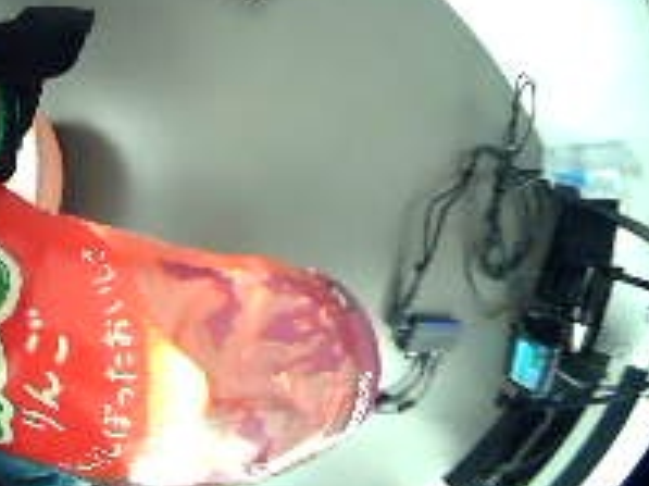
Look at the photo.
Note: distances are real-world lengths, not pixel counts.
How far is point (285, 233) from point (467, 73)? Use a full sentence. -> The segment joining point (285, 233) and point (467, 73) has a length of 32.8 cm.
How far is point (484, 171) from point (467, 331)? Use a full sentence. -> The segment joining point (484, 171) and point (467, 331) has a length of 22.2 cm.
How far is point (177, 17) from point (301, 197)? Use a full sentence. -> The segment joining point (177, 17) and point (301, 197) has a length of 20.8 cm.
